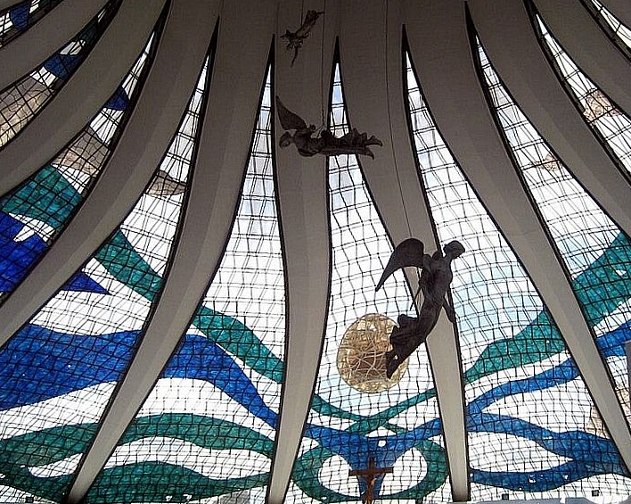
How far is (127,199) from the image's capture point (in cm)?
2797

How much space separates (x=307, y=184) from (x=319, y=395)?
950cm

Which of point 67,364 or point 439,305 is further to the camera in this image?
point 67,364

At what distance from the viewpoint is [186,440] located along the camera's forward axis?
36.1 meters

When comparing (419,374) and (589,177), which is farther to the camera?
(419,374)

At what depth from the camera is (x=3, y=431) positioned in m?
33.0

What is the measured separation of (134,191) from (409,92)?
30.7 feet

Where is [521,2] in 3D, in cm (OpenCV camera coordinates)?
(602, -729, 2503)

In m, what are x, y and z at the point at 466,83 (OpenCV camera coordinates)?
(4.71, -5.26, 26.89)

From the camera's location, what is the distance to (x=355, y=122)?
94.2 ft

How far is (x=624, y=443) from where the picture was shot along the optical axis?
1273 inches

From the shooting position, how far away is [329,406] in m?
35.2

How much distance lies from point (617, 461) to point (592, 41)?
17174 millimetres

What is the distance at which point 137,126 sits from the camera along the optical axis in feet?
87.6

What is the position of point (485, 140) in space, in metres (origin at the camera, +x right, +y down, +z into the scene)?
(5.48, -3.60, 27.83)

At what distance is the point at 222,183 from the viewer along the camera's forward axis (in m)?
29.1

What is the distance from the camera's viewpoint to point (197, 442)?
119 ft

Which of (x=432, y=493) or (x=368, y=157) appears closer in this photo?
(x=368, y=157)

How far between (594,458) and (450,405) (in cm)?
601

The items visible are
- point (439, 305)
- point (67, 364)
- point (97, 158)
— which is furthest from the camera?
point (67, 364)

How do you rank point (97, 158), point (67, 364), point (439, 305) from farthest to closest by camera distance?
point (67, 364), point (97, 158), point (439, 305)

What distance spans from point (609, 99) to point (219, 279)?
14820 mm

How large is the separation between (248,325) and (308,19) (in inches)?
556
